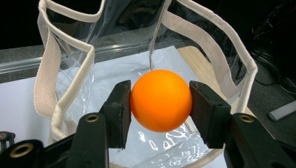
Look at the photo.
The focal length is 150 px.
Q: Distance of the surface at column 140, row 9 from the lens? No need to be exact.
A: 261 mm
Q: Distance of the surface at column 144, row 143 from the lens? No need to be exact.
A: 298 mm
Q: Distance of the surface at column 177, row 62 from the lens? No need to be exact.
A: 444 mm
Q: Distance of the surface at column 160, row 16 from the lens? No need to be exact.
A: 271 mm
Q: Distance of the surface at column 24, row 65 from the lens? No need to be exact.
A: 1098 mm
